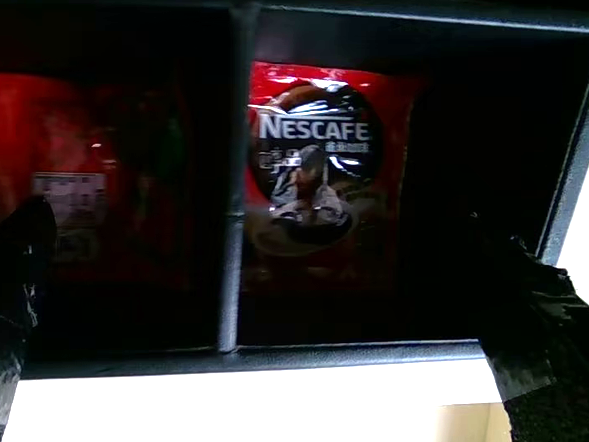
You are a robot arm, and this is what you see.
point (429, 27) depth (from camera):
12 cm
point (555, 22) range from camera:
12 cm
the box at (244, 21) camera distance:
10 cm
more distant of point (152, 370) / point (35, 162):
point (35, 162)
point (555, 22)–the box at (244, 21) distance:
7 cm
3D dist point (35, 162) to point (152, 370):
7 cm
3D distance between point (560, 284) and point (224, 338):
7 cm
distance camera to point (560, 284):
11 cm
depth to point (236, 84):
10 cm
